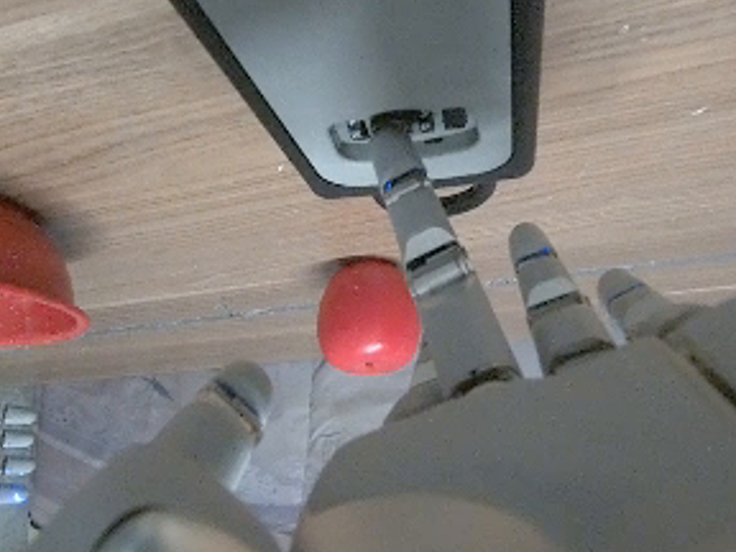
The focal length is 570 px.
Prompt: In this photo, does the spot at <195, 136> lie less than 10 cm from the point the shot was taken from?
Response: No

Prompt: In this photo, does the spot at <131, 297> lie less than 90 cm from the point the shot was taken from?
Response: Yes

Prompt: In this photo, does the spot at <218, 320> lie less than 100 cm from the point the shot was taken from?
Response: Yes

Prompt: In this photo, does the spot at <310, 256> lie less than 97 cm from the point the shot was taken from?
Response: Yes

